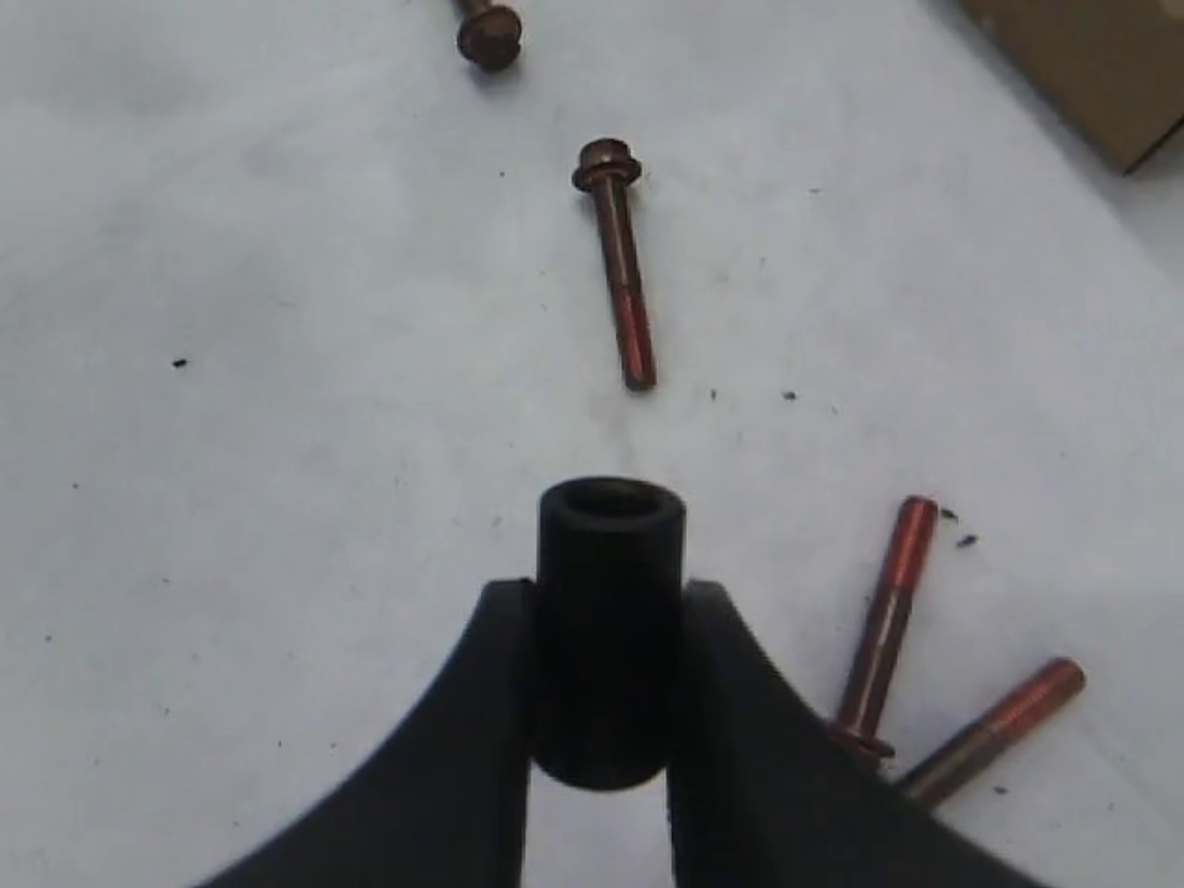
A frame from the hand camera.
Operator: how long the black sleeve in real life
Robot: About 3.8 cm.
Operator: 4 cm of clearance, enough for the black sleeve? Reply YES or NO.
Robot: YES.
